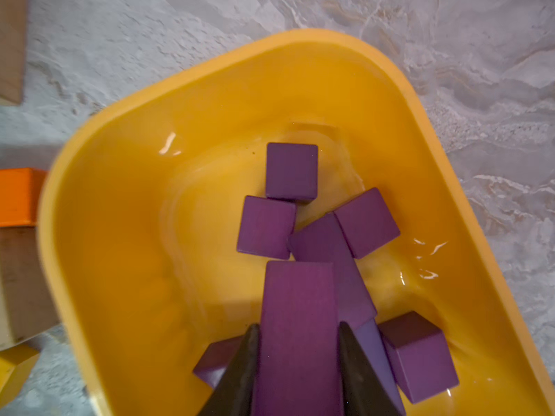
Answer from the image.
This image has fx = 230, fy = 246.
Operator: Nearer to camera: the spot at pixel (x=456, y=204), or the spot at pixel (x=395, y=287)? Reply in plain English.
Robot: Comparing how far the spot at pixel (x=456, y=204) and the spot at pixel (x=395, y=287) are from the camera, the nearer is the spot at pixel (x=456, y=204).
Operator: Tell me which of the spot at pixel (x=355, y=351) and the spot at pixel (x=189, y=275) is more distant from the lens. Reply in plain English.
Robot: Of the spot at pixel (x=355, y=351) and the spot at pixel (x=189, y=275), the one sitting further away is the spot at pixel (x=189, y=275).
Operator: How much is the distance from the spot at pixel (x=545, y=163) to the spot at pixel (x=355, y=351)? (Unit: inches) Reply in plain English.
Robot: Measured point to point, the spot at pixel (x=545, y=163) and the spot at pixel (x=355, y=351) are 8.0 inches apart.
